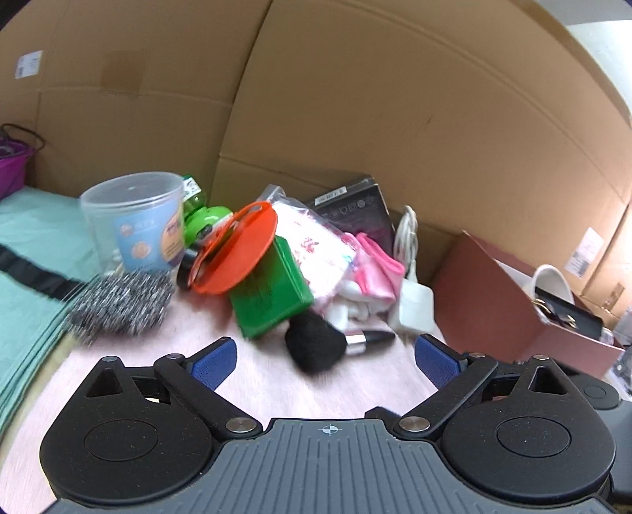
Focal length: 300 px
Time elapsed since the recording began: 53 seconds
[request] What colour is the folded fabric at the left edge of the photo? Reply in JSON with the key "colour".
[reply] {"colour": "teal"}
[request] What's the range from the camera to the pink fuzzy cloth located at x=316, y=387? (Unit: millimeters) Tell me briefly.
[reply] The camera is 203 mm from the pink fuzzy cloth located at x=316, y=387.
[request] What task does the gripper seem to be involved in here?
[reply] Picking items from a pile
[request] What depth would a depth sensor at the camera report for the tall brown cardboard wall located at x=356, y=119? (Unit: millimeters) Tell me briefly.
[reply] 287 mm or so.
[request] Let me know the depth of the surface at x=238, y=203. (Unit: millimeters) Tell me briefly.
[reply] Looks like 326 mm.
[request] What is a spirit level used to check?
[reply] A spirit level is used to check whether a surface is perfectly horizontal or vertical.
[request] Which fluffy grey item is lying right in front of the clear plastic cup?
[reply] A grey fuzzy duster-like object
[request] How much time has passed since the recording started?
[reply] 53 seconds have passed since the recording started.
